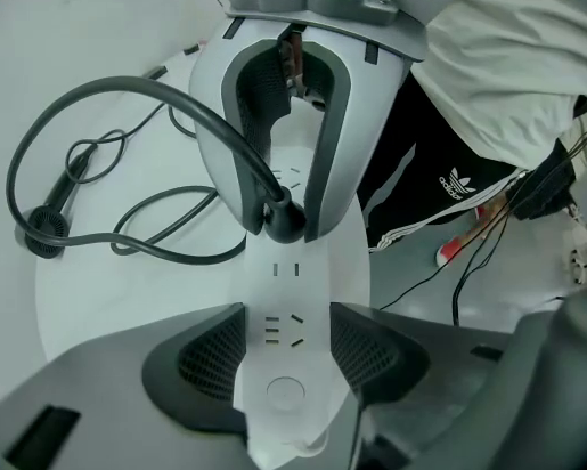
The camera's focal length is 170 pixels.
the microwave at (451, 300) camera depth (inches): no microwave visible
